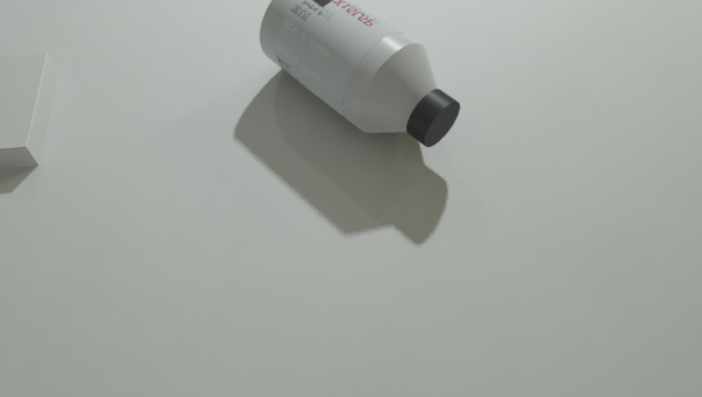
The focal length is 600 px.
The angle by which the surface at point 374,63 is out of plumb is 63 degrees.
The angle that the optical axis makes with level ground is 56 degrees.
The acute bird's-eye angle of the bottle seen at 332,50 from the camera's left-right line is 45 degrees.
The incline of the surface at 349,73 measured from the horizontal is 51 degrees.
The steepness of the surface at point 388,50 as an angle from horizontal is 7 degrees.
